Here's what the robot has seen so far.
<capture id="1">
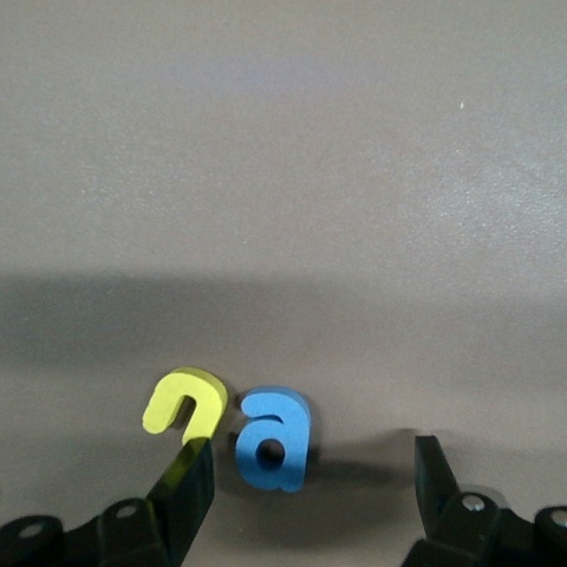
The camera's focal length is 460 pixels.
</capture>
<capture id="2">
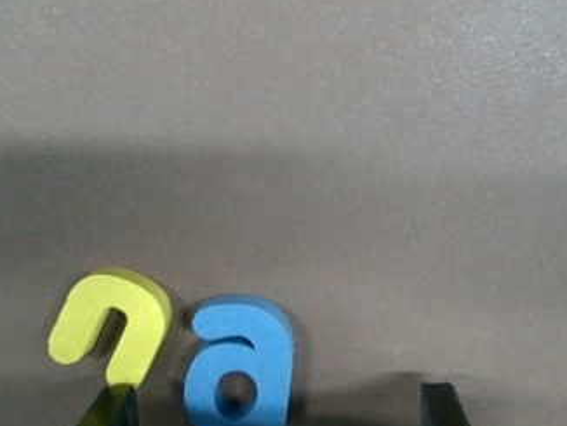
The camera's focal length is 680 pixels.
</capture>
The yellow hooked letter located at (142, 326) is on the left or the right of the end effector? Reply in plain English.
In this image, the yellow hooked letter located at (142, 326) sits on the gripper's left.
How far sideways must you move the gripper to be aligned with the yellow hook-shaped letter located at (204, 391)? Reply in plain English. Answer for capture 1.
The TCP must translate sideways to align with the yellow hook-shaped letter located at (204, 391), by 0.035 m left.
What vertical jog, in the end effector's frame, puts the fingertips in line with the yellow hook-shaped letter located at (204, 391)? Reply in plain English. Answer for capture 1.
The up/down move of the end effector in its own frame that lines it up with the yellow hook-shaped letter located at (204, 391) is 0.027 m up.
